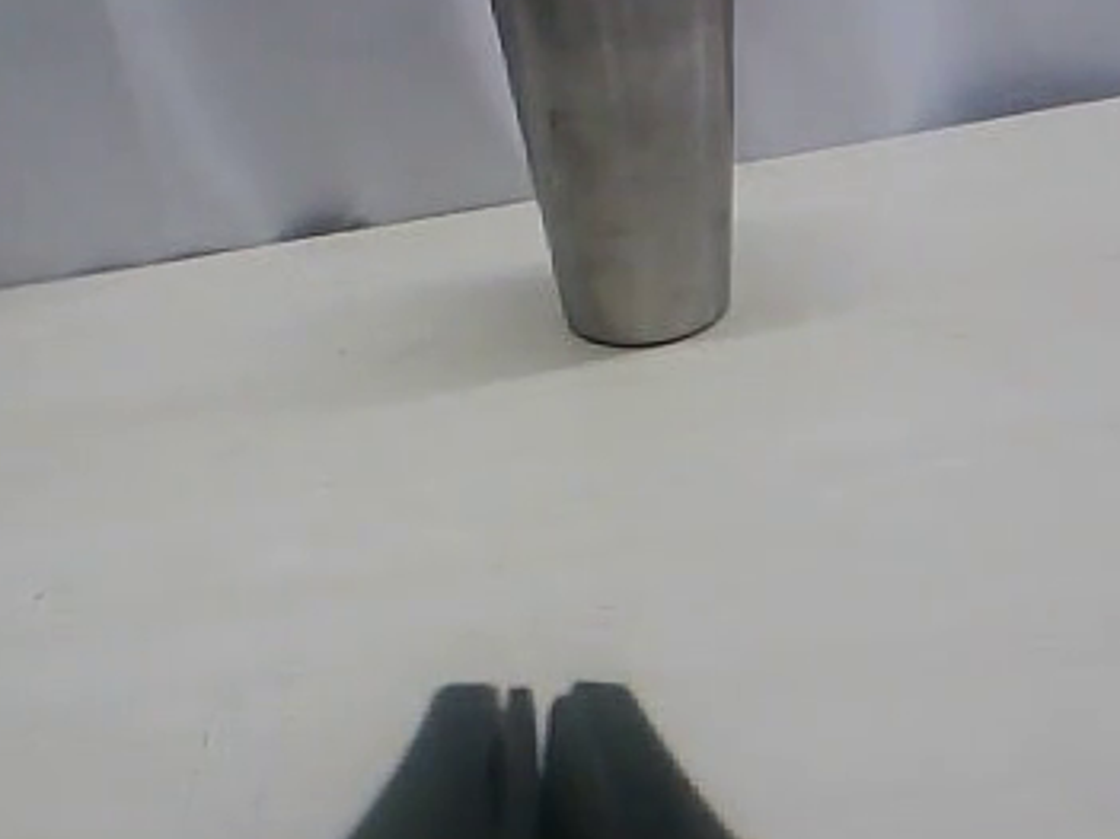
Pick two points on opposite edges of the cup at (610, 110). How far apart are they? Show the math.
True size ≈ 7.3 cm
Opposite edges: (515, 110), (732, 110)
Size in the image = 732 - 515 = 217 px
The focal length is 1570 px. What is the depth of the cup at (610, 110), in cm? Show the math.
Depth = focal length × true size / size in the image = 1570 × 7.3 / 217 = 52.8 cm
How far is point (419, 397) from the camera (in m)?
0.544
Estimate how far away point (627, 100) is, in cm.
50.4
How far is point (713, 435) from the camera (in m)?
0.496
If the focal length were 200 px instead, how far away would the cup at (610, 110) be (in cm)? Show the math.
Depth = focal length × true size / size in the image = 200 × 7.3 / 217 = 6.7 cm
